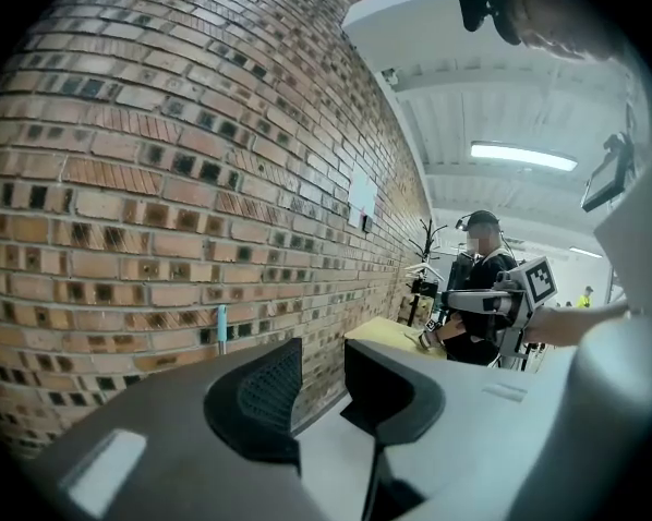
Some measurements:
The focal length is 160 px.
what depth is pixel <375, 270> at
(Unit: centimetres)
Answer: 117.1
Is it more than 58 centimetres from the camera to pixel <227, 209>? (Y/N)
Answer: N
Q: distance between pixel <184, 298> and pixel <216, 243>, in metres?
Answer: 0.157
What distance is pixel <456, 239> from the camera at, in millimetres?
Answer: 2930
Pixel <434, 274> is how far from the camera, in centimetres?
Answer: 143.9
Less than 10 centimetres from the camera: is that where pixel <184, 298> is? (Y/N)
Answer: N
